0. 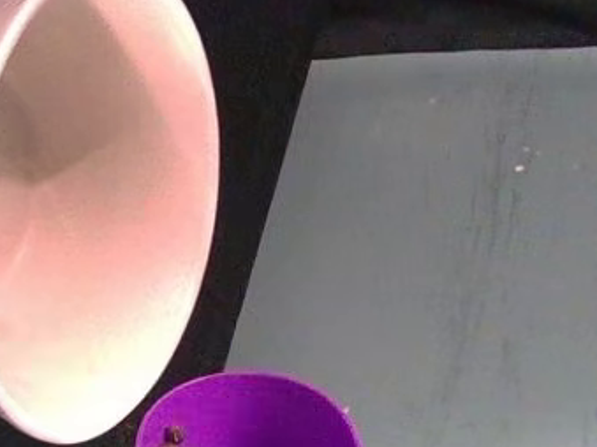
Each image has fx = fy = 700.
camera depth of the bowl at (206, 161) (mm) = 249
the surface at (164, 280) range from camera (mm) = 247
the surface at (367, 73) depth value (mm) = 945
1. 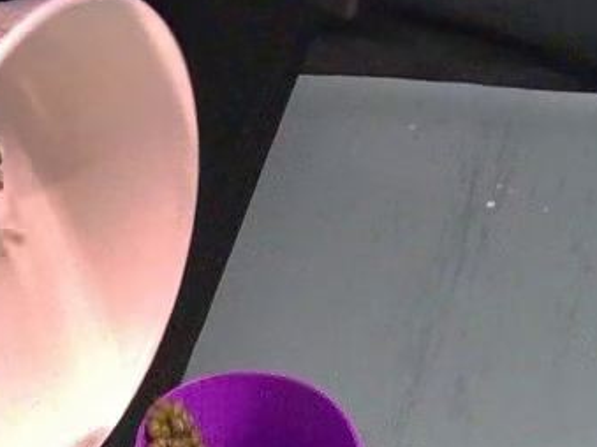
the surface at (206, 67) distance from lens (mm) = 409
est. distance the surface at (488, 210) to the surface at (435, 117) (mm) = 143
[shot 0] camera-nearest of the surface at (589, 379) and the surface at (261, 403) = surface at (261, 403)
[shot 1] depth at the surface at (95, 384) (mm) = 214
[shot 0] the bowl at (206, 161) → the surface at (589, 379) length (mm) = 605
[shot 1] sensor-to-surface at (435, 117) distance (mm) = 902
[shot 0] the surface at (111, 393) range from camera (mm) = 209
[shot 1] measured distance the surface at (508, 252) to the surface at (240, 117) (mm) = 442
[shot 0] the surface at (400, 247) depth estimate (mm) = 828
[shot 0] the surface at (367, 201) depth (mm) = 862
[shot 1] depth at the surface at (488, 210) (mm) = 837
